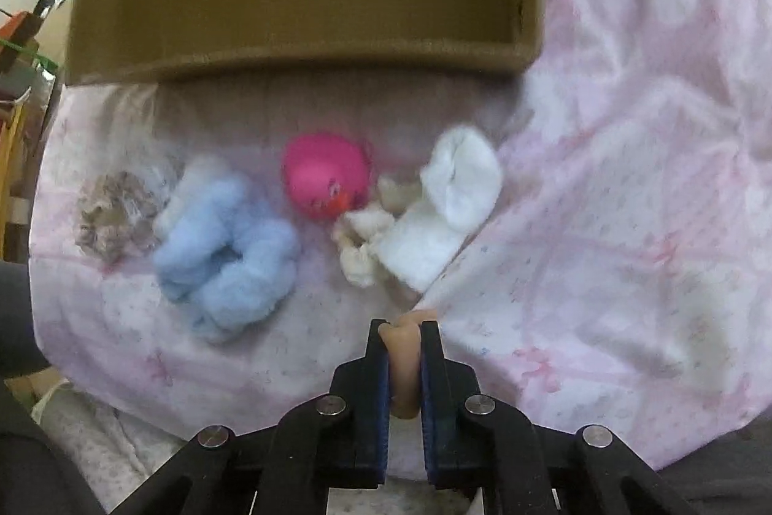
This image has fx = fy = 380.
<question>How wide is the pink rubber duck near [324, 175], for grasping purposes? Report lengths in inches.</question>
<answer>Approx. 2.0 inches.</answer>
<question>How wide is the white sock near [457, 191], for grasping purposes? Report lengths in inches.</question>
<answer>Approx. 1.6 inches.</answer>
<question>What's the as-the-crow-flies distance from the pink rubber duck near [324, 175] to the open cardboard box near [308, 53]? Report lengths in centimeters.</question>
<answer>Approx. 6.8 centimeters.</answer>
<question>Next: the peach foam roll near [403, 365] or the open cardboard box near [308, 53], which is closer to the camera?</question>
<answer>The peach foam roll.</answer>
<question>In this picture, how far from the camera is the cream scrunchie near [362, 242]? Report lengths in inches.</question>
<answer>Approx. 8.3 inches.</answer>
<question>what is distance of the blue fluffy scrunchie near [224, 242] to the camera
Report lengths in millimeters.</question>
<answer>Approx. 204 millimeters.</answer>
